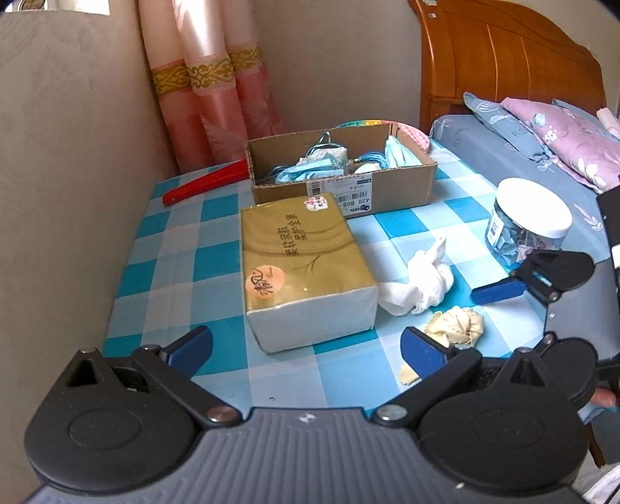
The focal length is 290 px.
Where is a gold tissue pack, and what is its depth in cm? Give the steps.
Position in the image: (298, 264)
Edge pixels: (244, 284), (364, 258)
Span in pixels = √((364 - 244)² + (284 - 258)²) = 123 px
Actual span ≈ 9.2 cm
Distance from the camera = focal length · actual span / span in pixels = 290 · 9.2 / 123 = 21.7 cm
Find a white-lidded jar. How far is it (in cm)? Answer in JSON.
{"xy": [527, 225], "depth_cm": 22.4}
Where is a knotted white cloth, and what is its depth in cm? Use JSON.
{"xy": [421, 281], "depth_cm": 23.4}
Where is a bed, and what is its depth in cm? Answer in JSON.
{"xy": [507, 151], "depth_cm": 74.4}
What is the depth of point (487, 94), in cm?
93.7
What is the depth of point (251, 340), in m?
0.244
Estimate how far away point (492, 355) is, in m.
0.202
